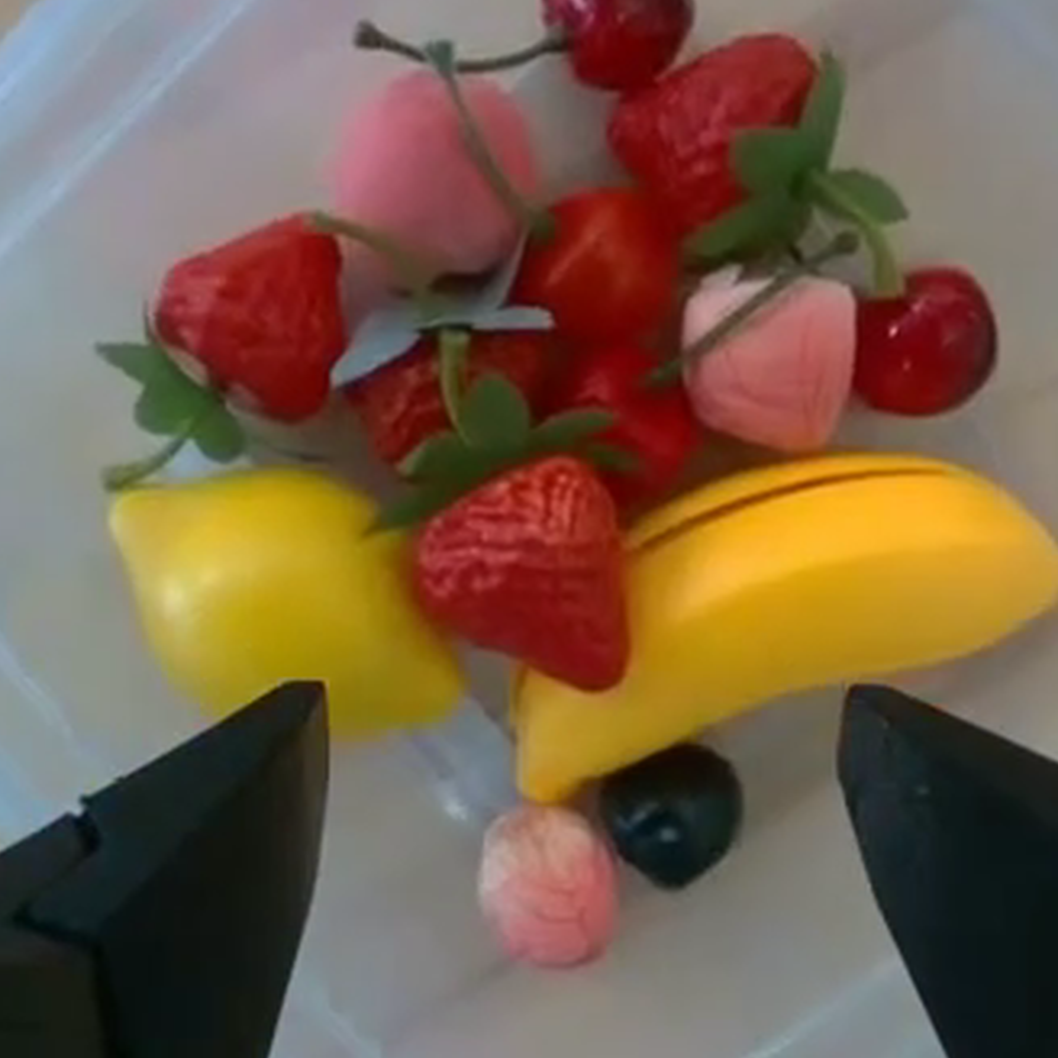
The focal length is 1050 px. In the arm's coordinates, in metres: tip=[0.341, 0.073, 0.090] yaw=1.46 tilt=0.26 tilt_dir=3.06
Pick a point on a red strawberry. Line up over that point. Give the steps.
Red strawberry: at (517, 553)
Spot straight below the gripper: (566, 652)
Error right in the image ≈ -0.007 m
Error up in the image ≈ 0.015 m
Image right, in the arm's axes = (cos(yaw), sin(yaw)) = (cos(1.46), sin(1.46)) = (0.111, 0.994)
Image up, in the arm's axes = (-sin(yaw), cos(yaw)) = (-0.994, 0.111)
Move = error right × image right + error up × image up = -0.007 × (0.111, 0.994) + 0.015 × (-0.994, 0.111) = (-0.016, -0.005) m
Goal = tip + move = (0.341, 0.073) + (-0.016, -0.005) = (0.325, 0.068) m
Distance to move = √((-0.016)² + (-0.005)²) = 0.017 m
Lined up to begin with (within 0.02 m)? 0.017 < 0.02, so yes
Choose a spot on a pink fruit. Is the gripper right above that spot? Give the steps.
Pink fruit: at (408, 182)
Spot straight below the gripper: (566, 652)
Error right in the image ≈ -0.024 m
Error up in the image ≈ 0.073 m
Image right, in the arm's axes = (cos(yaw), sin(yaw)) = (cos(1.46), sin(1.46)) = (0.111, 0.994)
Image up, in the arm's axes = (-sin(yaw), cos(yaw)) = (-0.994, 0.111)
Move = error right × image right + error up × image up = -0.024 × (0.111, 0.994) + 0.073 × (-0.994, 0.111) = (-0.075, -0.016) m
Goal = tip + move = (0.341, 0.073) + (-0.075, -0.016) = (0.266, 0.057) m
Distance to move = √((-0.075)² + (-0.016)²) = 0.077 m
Lined up (within 0.02 m)? 0.077 ≥ 0.02, so no
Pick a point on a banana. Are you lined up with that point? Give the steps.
Banana: at (840, 569)
Spot straight below the gripper: (566, 652)
Error right in the image ≈ 0.042 m
Error up in the image ≈ 0.011 m
Image right, in the arm's axes = (cos(yaw), sin(yaw)) = (cos(1.46), sin(1.46)) = (0.111, 0.994)
Image up, in the arm's axes = (-sin(yaw), cos(yaw)) = (-0.994, 0.111)
Move = error right × image right + error up × image up = 0.042 × (0.111, 0.994) + 0.011 × (-0.994, 0.111) = (-0.006, 0.043) m
Goal = tip + move = (0.341, 0.073) + (-0.006, 0.043) = (0.335, 0.116) m
Distance to move = √((-0.006)² + 0.043²) = 0.043 m
Lined up (within 0.02 m)? 0.043 ≥ 0.02, so no
